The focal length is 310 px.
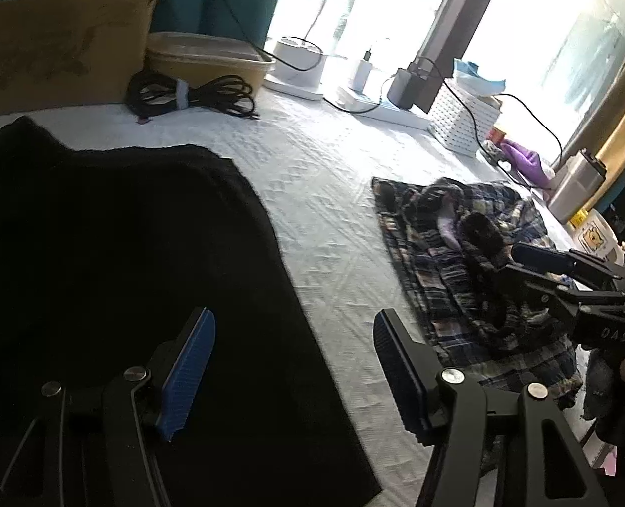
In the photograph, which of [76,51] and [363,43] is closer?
[76,51]

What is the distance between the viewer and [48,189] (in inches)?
5.43

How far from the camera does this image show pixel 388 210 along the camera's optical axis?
283 millimetres

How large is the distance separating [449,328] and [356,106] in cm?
37.1

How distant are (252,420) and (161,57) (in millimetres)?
342

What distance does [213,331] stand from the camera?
11.2 centimetres

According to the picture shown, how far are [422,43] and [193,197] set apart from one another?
23.72 inches

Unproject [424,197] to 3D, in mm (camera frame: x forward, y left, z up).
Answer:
(268, -104, 50)

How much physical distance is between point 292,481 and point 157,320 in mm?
102

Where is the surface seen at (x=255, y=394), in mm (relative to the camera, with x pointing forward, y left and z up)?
(135, 27, -68)

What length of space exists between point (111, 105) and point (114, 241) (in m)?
0.205

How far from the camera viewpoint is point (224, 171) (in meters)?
0.215

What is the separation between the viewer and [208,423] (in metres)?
0.118

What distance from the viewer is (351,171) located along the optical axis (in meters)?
0.323

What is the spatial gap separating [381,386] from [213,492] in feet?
0.374

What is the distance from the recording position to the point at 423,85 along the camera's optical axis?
45.4cm

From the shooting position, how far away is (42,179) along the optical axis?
13.7 centimetres

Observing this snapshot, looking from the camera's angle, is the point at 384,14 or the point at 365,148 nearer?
the point at 365,148

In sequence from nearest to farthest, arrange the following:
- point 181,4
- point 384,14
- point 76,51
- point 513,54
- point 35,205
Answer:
point 35,205 < point 76,51 < point 181,4 < point 384,14 < point 513,54

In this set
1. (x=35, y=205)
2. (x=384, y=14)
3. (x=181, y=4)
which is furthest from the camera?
(x=384, y=14)

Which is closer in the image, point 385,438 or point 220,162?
point 385,438

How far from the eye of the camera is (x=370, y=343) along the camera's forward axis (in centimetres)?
19.1

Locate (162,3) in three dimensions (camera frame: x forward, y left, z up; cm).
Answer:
(26.2, 19.2, 32.5)
